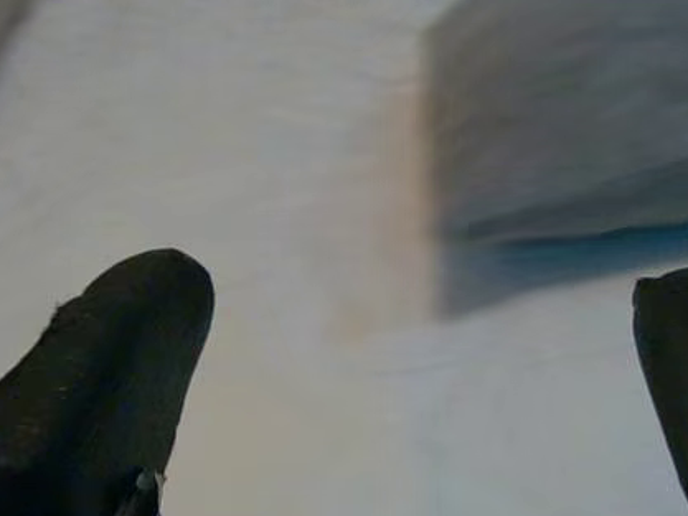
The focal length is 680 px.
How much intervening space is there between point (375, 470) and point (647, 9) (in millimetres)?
263

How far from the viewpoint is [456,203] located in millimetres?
334

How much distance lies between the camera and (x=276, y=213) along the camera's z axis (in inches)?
18.39

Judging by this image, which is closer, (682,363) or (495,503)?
(682,363)

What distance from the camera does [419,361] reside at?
1.170 ft

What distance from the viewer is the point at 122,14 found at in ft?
2.614

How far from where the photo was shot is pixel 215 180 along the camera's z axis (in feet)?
1.675

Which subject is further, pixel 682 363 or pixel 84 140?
pixel 84 140

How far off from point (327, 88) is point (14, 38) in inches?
17.21

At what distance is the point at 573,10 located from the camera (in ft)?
1.114

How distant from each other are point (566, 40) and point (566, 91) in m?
0.029

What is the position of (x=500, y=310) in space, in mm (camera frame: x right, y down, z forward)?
(87, 30, 371)

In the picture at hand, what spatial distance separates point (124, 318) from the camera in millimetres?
78

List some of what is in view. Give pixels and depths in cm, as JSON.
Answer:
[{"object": "grey pillow", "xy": [660, 93], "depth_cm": 31.5}]

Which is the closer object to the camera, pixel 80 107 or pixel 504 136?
pixel 504 136

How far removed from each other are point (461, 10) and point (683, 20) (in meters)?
0.139

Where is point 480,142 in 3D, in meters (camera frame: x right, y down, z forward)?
(0.069, -0.058, 0.337)

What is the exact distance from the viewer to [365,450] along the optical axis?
32.7 centimetres
